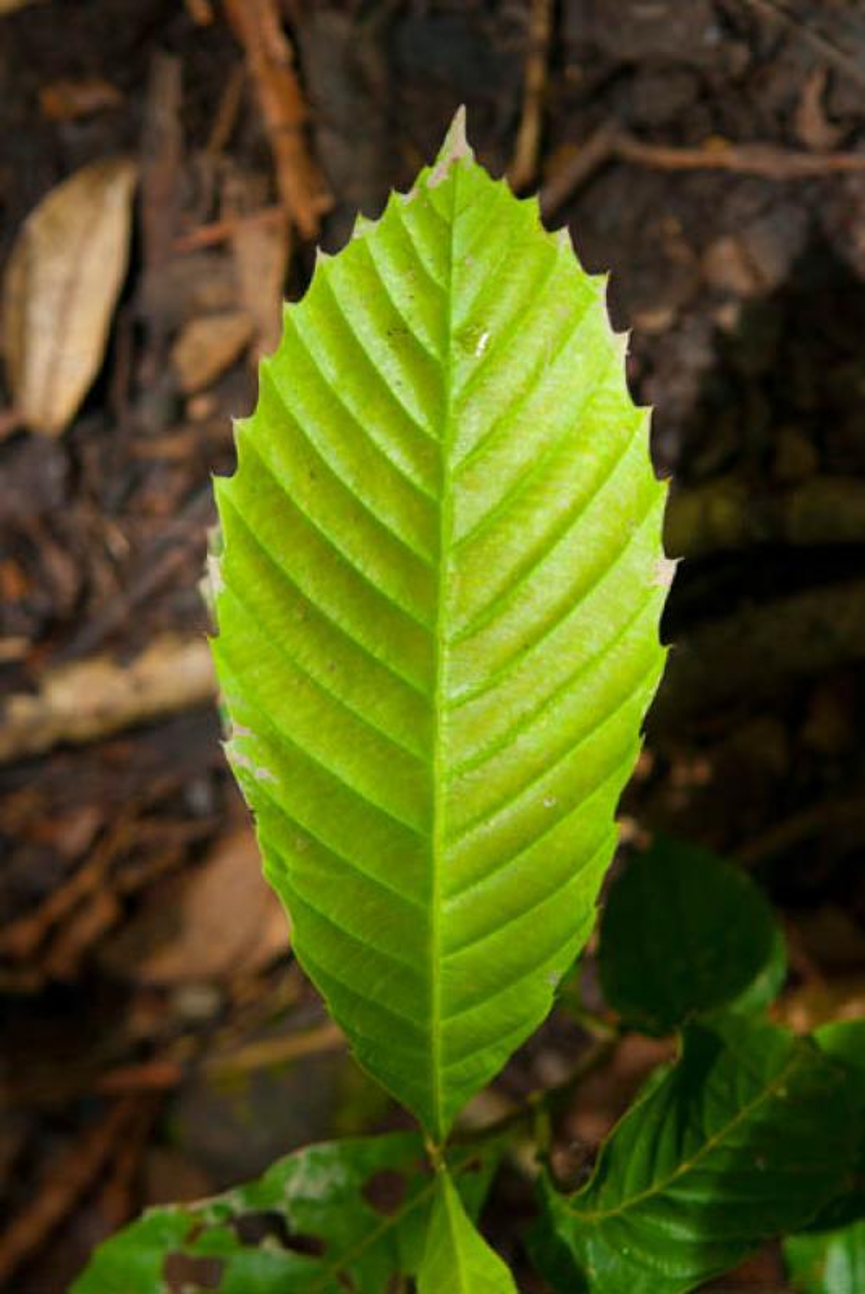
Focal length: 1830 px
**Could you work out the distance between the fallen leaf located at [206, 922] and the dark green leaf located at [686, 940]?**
about 16.4 centimetres

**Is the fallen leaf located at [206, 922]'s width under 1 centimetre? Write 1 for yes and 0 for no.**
0

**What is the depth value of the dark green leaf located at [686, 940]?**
about 31.4 centimetres

